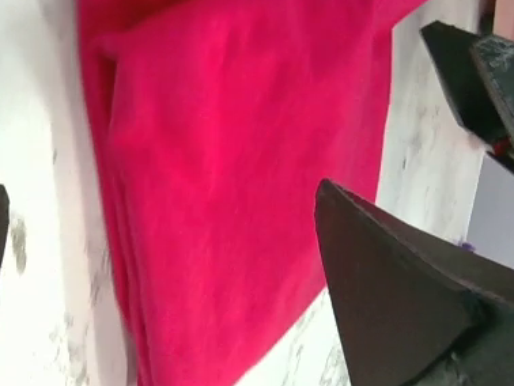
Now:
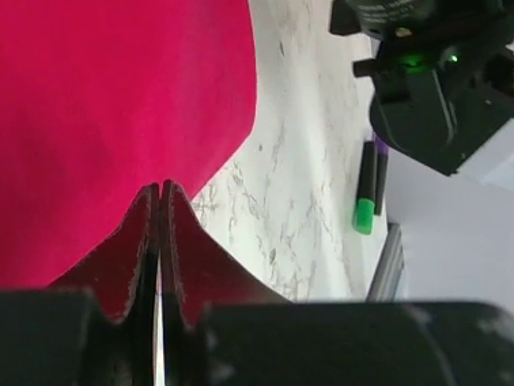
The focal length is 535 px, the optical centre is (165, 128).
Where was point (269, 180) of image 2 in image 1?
hidden
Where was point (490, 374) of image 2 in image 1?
on the gripper
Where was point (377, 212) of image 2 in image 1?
hidden
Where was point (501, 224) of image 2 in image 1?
out of view
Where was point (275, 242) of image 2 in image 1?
hidden
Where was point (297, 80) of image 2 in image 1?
[409, 190]
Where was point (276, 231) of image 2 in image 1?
hidden
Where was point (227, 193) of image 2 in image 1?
hidden
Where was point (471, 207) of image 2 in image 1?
out of view
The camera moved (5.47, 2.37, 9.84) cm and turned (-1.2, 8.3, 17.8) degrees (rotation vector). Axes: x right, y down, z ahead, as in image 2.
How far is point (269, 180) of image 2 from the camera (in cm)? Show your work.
Same point in image 1: hidden, so can't triangulate
Depth by eye ≈ 37.7 cm
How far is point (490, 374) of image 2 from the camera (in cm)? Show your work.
Same point in image 1: it moves with the camera, so can't triangulate
Depth by eye ≈ 3.1 cm
